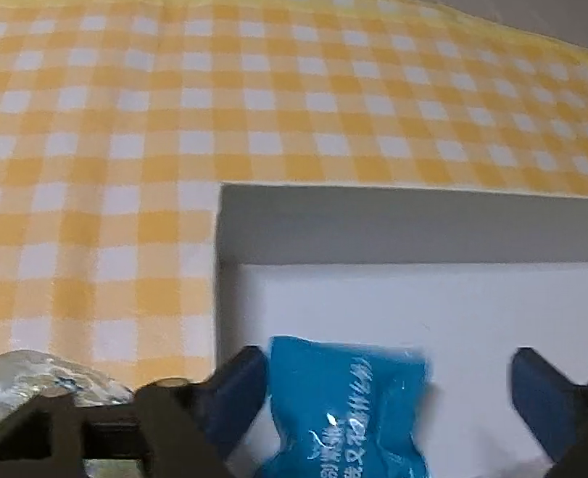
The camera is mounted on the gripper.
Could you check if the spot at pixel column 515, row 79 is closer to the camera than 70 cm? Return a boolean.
true
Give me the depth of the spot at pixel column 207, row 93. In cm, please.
Depth: 32.3 cm.
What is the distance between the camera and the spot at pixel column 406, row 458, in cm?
Looks like 18.0 cm.
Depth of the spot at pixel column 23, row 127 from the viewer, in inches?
Approximately 11.0 in.
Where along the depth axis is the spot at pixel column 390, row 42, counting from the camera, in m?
0.393 m, roughly.
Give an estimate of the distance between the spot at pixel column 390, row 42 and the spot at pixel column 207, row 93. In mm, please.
Looks like 157 mm.
